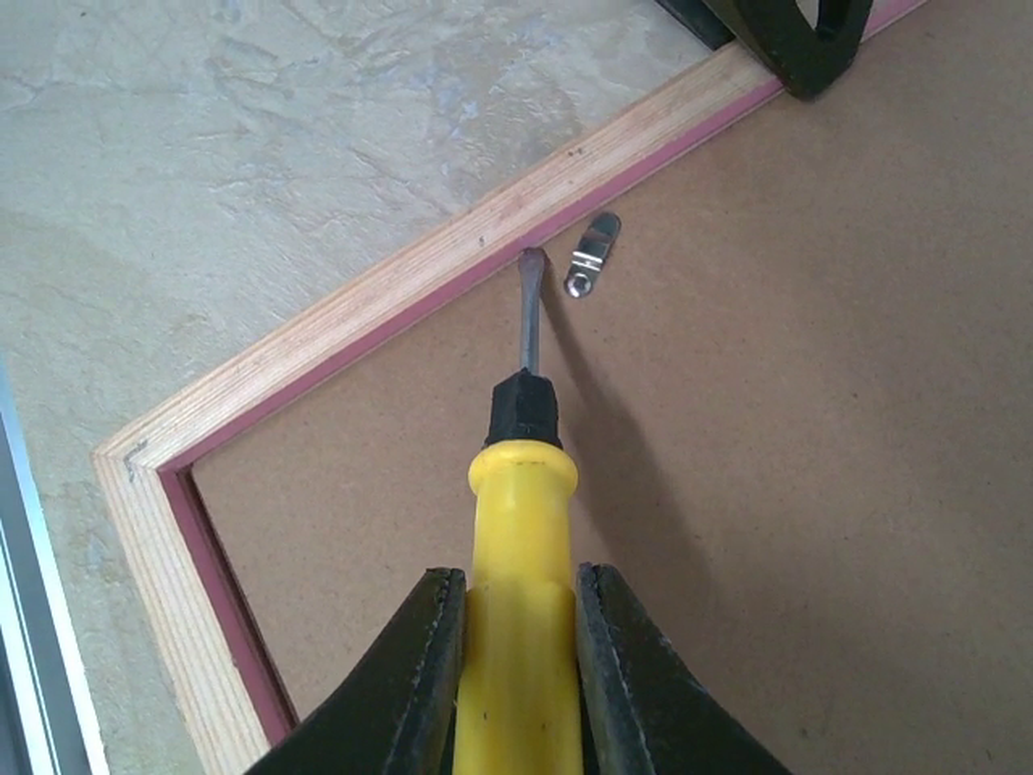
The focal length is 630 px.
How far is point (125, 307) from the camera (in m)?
0.19
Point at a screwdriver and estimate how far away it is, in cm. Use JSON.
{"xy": [518, 703], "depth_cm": 7.9}
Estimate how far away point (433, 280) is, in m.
0.16
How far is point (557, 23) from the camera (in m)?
0.19
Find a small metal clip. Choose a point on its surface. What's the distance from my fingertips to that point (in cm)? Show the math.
Where the fingertips would meet: at (521, 604), depth ≈ 9.6 cm
Small metal clip: at (593, 249), depth ≈ 15.9 cm
Ahead = object depth - fingertip depth = 15.9 - 9.6 = 6.3 cm
Right of the fingertips ≈ 1.9 cm
Down from the fingertips ≈ -6.7 cm
Distance = √(ahead² + right² + down²) = √(6.3² + 1.9² + (-6.7)²) = 9.4 cm
